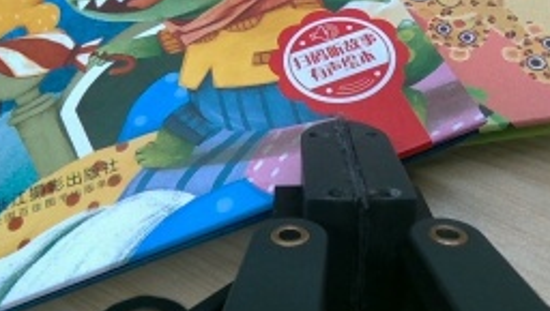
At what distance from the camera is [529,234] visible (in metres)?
0.123

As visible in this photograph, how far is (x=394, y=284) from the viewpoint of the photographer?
75mm

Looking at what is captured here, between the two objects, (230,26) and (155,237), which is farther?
(230,26)

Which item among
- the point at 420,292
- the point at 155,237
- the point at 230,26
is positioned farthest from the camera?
the point at 230,26

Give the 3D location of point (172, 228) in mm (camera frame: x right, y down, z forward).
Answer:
(-24, 17, 111)

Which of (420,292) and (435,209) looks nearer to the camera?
(420,292)

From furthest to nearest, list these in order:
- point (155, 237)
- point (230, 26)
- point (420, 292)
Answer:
1. point (230, 26)
2. point (155, 237)
3. point (420, 292)

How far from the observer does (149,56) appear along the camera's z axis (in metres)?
0.137

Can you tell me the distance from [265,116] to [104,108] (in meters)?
0.045

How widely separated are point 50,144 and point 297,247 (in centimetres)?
8.8

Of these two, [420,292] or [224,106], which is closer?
[420,292]

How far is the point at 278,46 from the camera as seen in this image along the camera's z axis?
0.133m

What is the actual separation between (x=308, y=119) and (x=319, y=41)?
0.026m

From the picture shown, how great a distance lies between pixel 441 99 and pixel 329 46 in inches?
1.36

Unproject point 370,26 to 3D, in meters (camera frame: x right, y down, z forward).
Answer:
(0.028, -0.037, 0.132)

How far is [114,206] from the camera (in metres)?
0.116

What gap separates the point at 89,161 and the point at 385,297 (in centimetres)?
8.3

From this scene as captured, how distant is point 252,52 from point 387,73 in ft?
0.127

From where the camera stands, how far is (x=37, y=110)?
0.133 meters

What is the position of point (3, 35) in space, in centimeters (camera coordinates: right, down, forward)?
(-8.5, -3.8, 14.9)

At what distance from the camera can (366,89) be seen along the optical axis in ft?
0.401

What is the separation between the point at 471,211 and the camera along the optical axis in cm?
12.9

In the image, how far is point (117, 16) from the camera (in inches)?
5.78
